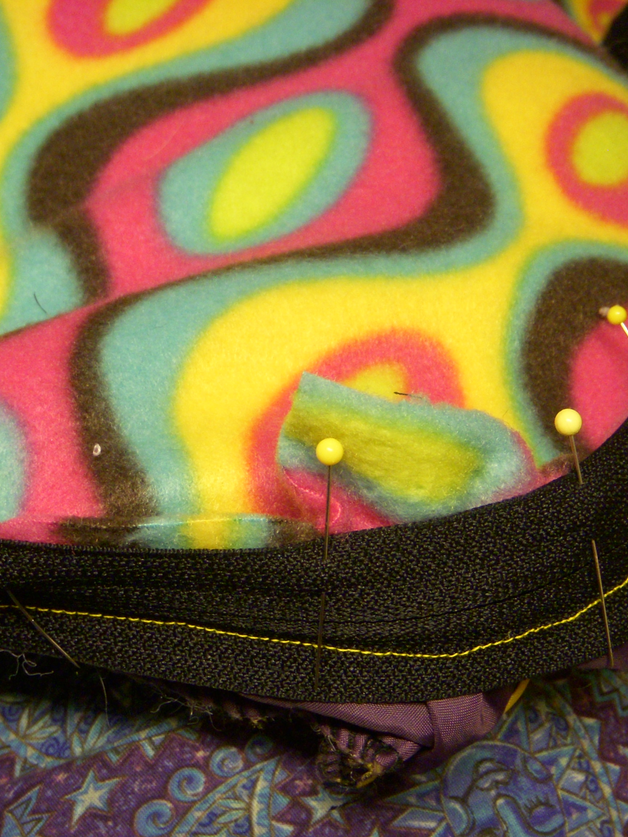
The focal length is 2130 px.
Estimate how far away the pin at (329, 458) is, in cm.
36.0
